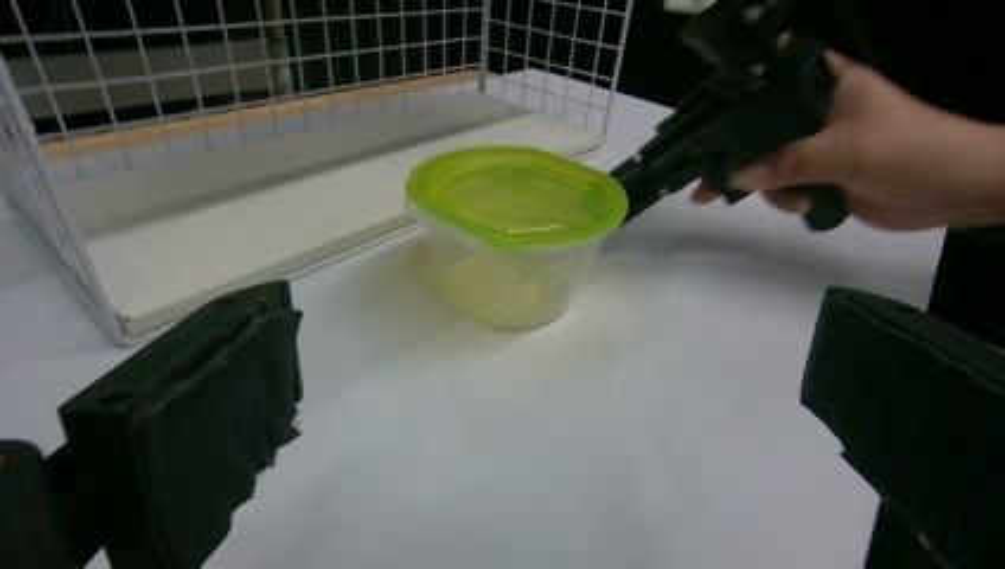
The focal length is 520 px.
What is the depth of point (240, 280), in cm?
25.1
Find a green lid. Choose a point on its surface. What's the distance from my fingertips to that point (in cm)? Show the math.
Where the fingertips would meet: pixel (549, 314), depth ~ 11.2 cm
Green lid: pixel (522, 195), depth ~ 26.2 cm
Forward = object depth - fingertip depth = 26.2 - 11.2 = 15.0 cm
Right of the fingertips ~ 0.1 cm
Down from the fingertips ~ -5.2 cm
Distance = sqrt(forward**2 + right**2 + down**2) = sqrt(15.0**2 + 0.1**2 + (-5.2)**2) = 15.9 cm
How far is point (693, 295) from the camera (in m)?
0.30
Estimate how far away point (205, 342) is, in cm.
6.7
